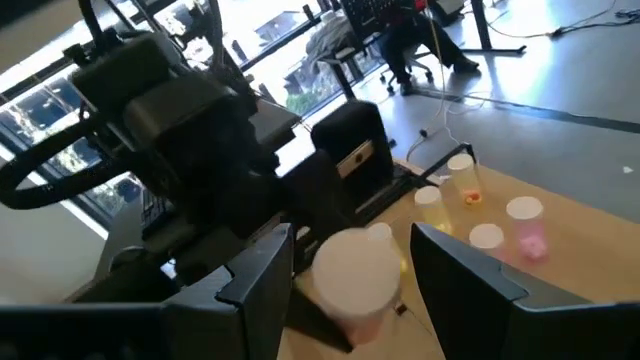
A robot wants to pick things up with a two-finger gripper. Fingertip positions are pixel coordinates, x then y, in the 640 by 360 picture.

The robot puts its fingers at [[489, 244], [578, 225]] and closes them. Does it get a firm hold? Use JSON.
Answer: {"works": false, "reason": "blocked"}

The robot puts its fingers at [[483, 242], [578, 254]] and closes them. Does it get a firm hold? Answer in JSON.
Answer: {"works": false, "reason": "blocked"}

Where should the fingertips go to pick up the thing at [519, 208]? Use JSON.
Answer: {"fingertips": [[500, 234], [561, 227]]}

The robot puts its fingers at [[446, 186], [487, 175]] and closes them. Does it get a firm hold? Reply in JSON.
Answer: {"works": true}

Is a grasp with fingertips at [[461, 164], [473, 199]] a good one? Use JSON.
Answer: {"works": true}

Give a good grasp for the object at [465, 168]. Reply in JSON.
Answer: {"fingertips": [[445, 188], [489, 174]]}

